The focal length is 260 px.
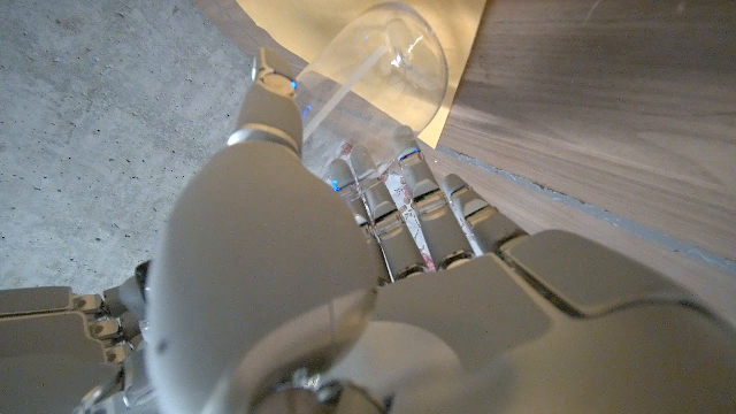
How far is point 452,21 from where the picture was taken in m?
0.126

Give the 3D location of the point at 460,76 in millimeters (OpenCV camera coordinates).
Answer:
(61, -78, 158)

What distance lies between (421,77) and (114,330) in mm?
253

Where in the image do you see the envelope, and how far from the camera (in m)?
[306,17], 0.237 m

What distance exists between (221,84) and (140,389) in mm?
692

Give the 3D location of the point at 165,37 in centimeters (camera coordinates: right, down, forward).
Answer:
(-44.3, -36.4, 57.4)

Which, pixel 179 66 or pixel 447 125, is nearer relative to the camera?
pixel 447 125

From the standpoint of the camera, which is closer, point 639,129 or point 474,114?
point 639,129

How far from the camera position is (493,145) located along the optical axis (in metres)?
0.216

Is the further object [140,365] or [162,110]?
[162,110]

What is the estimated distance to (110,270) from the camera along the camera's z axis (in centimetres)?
71.8

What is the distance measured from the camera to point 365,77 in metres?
0.123

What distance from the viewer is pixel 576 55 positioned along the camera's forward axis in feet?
0.352

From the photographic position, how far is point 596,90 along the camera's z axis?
11.4 cm

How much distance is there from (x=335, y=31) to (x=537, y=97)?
169 millimetres

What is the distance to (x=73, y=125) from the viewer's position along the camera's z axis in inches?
21.78

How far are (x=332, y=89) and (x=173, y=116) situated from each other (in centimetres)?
72.0

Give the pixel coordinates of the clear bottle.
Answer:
[374, 58]

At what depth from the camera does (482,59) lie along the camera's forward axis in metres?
0.143
